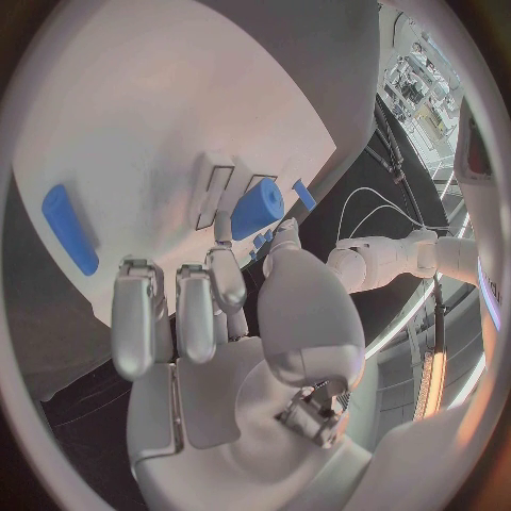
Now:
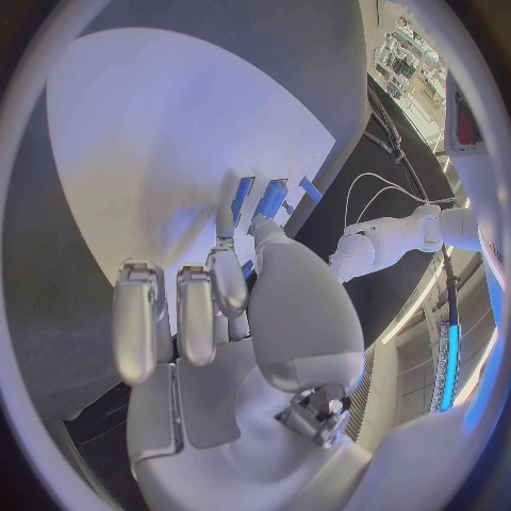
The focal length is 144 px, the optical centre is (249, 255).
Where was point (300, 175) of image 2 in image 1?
[294, 176]
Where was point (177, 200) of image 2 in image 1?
[133, 185]
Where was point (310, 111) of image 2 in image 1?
[310, 104]
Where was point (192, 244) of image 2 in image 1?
[157, 238]
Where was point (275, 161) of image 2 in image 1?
[263, 154]
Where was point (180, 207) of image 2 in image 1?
[138, 193]
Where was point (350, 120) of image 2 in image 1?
[354, 129]
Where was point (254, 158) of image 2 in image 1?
[237, 144]
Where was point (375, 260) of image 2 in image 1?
[366, 278]
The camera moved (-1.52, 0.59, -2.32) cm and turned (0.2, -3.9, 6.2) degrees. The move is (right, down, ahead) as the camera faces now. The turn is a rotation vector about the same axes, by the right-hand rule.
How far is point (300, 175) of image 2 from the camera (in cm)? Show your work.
Match in image 1: (294, 176)
Lens distortion: too large to triangulate
Estimated depth ~ 22.6 cm
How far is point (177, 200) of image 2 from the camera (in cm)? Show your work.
Match in image 1: (133, 185)
Lens distortion: too large to triangulate
Estimated depth ~ 9.3 cm
